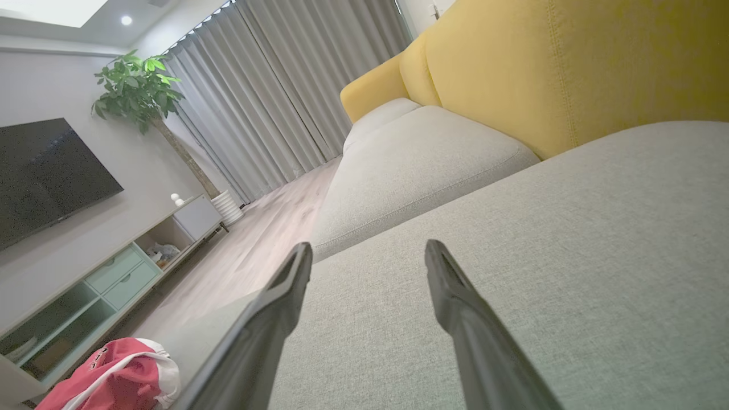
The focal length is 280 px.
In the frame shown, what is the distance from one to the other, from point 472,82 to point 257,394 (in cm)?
97.5

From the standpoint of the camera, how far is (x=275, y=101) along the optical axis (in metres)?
3.43

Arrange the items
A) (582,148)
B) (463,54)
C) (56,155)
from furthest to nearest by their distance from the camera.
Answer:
(56,155)
(463,54)
(582,148)

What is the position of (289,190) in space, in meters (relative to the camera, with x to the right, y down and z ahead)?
(-0.893, -0.445, 3.330)

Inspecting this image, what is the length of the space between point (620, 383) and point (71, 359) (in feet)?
7.92

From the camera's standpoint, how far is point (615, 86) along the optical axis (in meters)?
0.44

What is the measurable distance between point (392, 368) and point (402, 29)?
3668mm

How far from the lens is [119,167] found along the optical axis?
2526 millimetres

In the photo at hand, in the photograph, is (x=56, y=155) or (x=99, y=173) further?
(x=99, y=173)

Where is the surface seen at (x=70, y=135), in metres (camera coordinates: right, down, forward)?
(-2.372, -0.748, 2.147)

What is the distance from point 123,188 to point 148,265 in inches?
33.80

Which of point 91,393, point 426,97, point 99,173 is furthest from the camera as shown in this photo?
point 99,173

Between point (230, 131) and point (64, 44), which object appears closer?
point (64, 44)

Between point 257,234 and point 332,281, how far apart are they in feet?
7.03

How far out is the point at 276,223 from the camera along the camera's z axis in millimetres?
2350

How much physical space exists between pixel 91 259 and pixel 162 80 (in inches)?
74.71

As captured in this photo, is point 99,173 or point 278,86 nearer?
point 99,173

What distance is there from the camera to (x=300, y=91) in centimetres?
337.0

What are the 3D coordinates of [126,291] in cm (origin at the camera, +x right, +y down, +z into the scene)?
(-164.9, 44.1, 189.1)

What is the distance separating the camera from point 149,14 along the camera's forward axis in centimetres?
290.8

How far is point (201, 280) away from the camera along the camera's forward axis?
6.748 ft

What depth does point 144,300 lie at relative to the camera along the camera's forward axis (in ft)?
7.76

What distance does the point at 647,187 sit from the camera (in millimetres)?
267
